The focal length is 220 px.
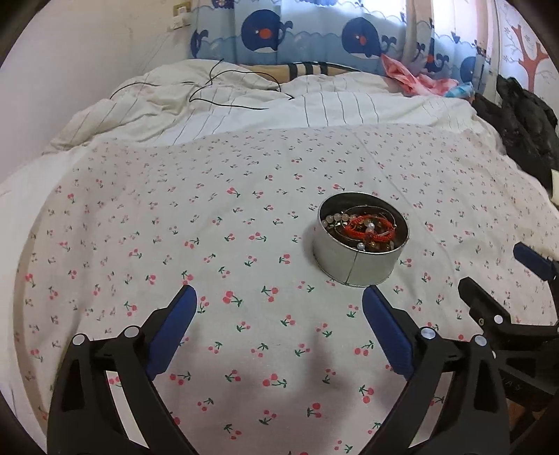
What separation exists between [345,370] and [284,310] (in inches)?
3.01

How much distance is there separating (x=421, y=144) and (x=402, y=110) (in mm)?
238

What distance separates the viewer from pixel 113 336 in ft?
0.50

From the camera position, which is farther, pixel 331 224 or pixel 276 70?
pixel 276 70

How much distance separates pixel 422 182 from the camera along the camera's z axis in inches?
12.05

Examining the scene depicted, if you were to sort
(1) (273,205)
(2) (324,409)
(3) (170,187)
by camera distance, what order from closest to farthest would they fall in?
(2) (324,409) → (1) (273,205) → (3) (170,187)

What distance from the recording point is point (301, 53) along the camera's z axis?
750 mm

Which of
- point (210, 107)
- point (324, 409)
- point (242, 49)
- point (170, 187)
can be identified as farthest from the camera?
point (242, 49)

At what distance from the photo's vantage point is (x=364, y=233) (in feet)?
0.64

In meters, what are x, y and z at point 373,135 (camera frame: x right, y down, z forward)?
(0.214, -0.206, 0.414)

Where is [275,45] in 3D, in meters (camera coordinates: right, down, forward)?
(-0.007, -0.830, 0.718)

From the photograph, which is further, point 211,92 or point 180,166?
point 211,92

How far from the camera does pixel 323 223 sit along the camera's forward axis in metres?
0.21

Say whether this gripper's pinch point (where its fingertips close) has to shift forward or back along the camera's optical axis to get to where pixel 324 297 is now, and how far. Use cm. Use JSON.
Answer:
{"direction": "forward", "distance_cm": 5.9}

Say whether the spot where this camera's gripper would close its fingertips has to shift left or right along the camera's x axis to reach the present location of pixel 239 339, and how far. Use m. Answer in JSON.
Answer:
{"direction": "left", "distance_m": 0.032}

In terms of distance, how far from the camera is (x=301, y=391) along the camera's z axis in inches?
5.19

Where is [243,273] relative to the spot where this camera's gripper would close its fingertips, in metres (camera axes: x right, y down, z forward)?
(-0.034, 0.010, 0.079)

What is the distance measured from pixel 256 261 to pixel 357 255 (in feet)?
0.33

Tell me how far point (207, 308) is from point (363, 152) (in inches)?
14.42

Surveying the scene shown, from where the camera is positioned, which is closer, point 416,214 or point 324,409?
point 324,409

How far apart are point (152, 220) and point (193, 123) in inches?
16.69

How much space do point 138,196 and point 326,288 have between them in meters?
0.32

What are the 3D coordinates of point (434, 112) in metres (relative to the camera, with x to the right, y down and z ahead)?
(0.556, -0.409, 0.526)

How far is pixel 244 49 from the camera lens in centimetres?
72.3

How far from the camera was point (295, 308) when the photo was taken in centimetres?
18.4

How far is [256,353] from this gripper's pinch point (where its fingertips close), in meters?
0.08

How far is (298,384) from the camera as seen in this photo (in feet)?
0.45
